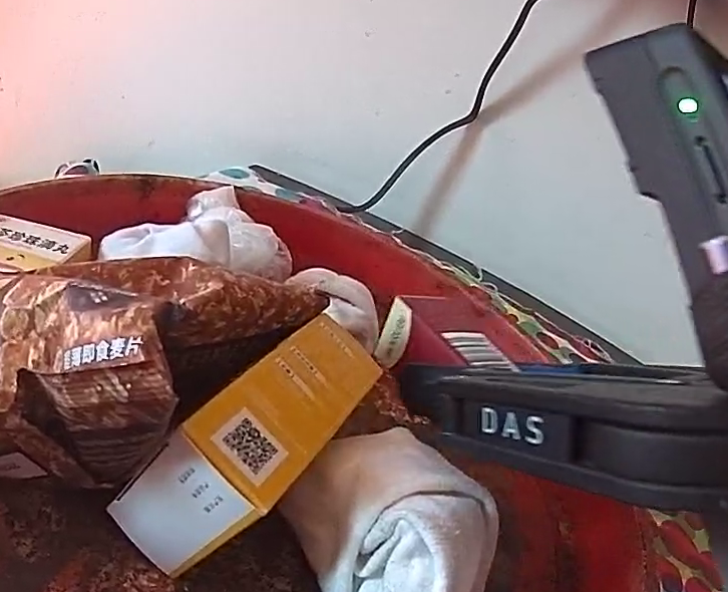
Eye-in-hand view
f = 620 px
I want to know how far the spot at pixel (533, 149) is from the camera. Report lengths in meters.
=> Maybe 0.488 metres.
What's the depth to the spot at pixel (325, 75) in meters?
=> 0.512 metres from the camera.
How far is the spot at pixel (41, 145) from me, looking through this camera in meters?
=> Somewhere near 0.603 metres.
